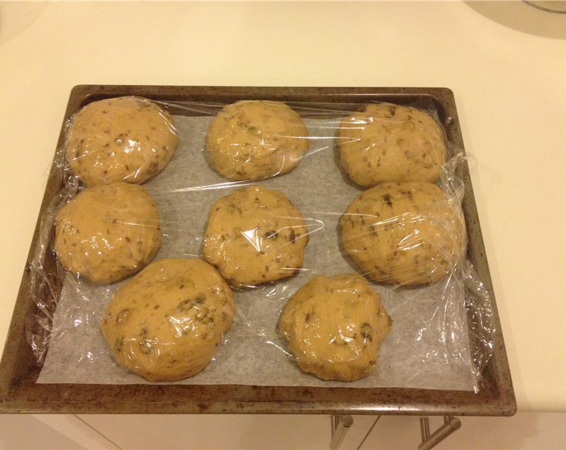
depth to the wrinkled plastic wrap at (x=255, y=336)	53.0 cm
